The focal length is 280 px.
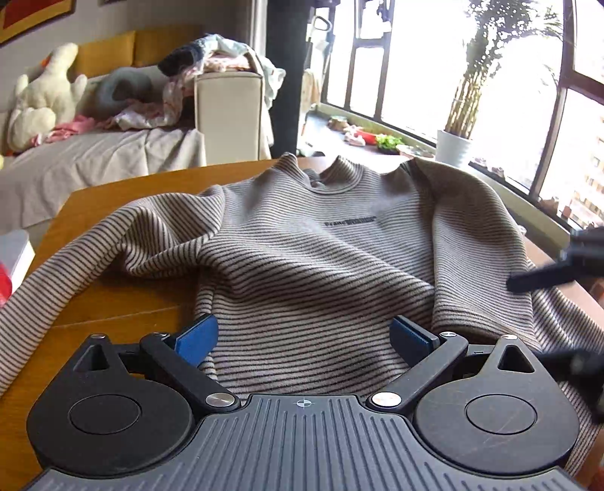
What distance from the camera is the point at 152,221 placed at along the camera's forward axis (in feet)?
0.602

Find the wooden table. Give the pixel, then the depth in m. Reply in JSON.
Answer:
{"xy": [113, 302], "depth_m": 0.166}

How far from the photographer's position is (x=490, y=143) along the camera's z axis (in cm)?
166.8

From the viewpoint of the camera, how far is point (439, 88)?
2.004 m

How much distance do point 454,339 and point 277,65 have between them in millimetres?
1495

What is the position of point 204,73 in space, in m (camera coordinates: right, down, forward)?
(-0.334, -0.602, 0.786)

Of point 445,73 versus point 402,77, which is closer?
point 445,73

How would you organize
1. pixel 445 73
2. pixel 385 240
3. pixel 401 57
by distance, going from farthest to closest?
pixel 401 57
pixel 445 73
pixel 385 240

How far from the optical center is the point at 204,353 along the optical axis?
0.117 meters

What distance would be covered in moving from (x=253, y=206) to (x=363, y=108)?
3403 mm

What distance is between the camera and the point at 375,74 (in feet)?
8.848

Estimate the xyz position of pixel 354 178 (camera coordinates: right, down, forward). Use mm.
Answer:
(61, -83, 319)

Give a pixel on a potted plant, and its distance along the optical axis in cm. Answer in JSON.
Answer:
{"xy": [456, 125], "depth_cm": 161.5}

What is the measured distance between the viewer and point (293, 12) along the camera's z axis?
1061 mm

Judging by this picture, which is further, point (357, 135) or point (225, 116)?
point (357, 135)

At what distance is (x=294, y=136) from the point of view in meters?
1.526

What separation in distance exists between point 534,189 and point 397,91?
5.730 ft

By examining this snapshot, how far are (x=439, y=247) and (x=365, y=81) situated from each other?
342.3cm

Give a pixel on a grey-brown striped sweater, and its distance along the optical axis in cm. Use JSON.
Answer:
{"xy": [324, 257], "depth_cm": 18.4}

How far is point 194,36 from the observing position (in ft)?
3.805

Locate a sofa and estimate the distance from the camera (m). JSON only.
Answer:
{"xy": [94, 159], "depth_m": 0.720}
